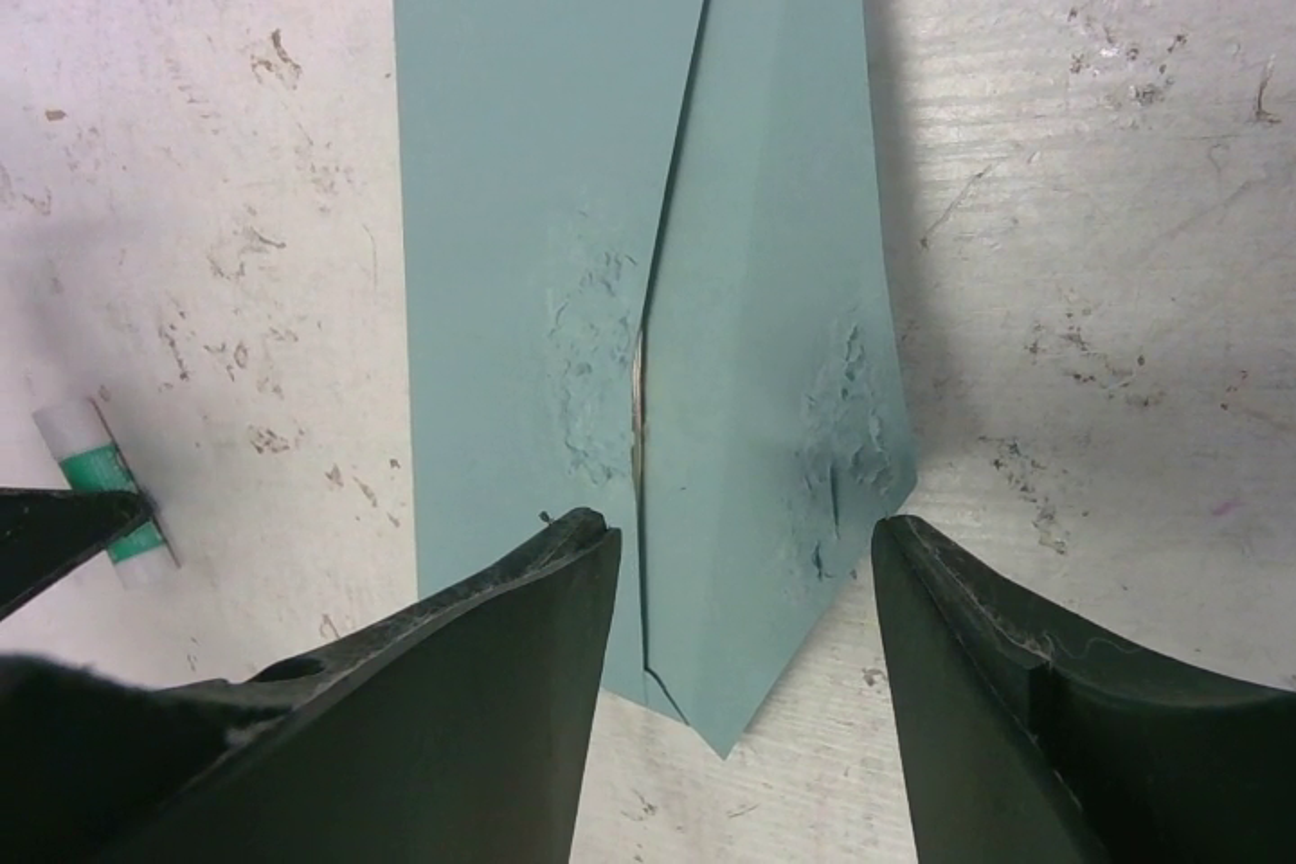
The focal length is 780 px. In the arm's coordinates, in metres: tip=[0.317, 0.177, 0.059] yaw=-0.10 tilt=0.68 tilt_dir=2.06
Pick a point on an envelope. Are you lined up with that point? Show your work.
Envelope: pixel (654, 377)
Where the gripper would land, going straight down: (825, 450)
Offset right in the image ≈ -0.049 m
Offset up in the image ≈ 0.012 m
Image right, in the arm's axes = (cos(yaw), sin(yaw)) = (cos(-0.10), sin(-0.10)) = (0.995, -0.100)
Image up, in the arm's axes = (-sin(yaw), cos(yaw)) = (0.100, 0.995)
Move = offset right × image right + offset up × image up = -0.049 × (0.995, -0.100) + 0.012 × (0.100, 0.995) = (-0.048, 0.017) m
Goal = tip + move = (0.317, 0.177) + (-0.048, 0.017) = (0.269, 0.194) m
Length of the move = √((-0.048)² + 0.017²) = 0.051 m
Lined up (within 0.02 m)? 0.051 ≥ 0.02, so no
